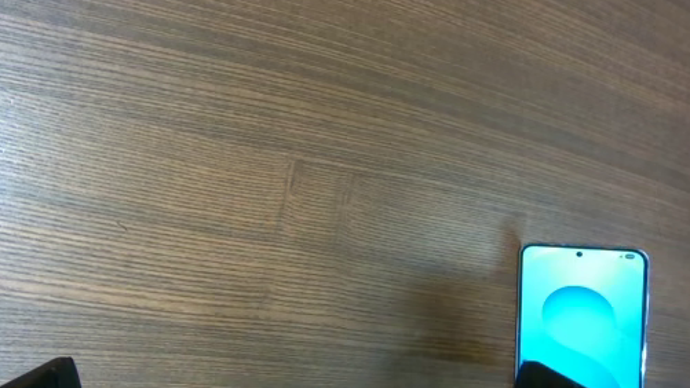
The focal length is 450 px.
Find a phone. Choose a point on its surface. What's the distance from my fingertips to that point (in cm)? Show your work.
Where the fingertips would meet: pixel (299, 383), depth ≈ 9.5 cm
Phone: pixel (583, 284), depth ≈ 30.1 cm
Forward = object depth - fingertip depth = 30.1 - 9.5 = 20.6 cm
Right of the fingertips ≈ 19.1 cm
Down from the fingertips ≈ 0.6 cm
Straight-line distance = sqrt(forward^2 + right^2 + down^2) = sqrt(20.6^2 + 19.1^2 + 0.6^2) = 28.1 cm
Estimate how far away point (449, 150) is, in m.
0.287
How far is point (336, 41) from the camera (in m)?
0.261
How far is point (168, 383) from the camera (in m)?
0.244
